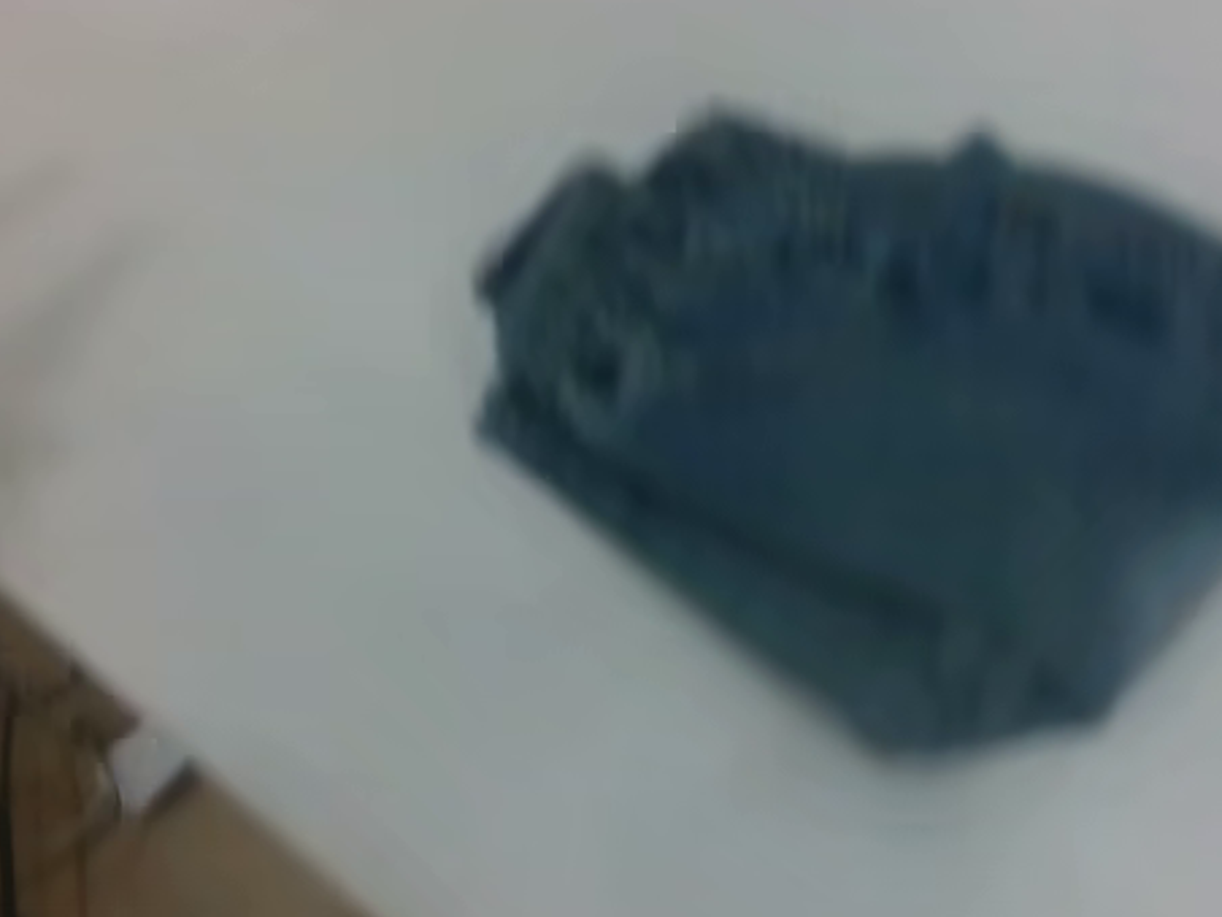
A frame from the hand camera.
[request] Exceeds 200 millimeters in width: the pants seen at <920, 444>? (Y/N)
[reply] Y
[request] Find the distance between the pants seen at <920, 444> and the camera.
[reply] approx. 0.586 meters
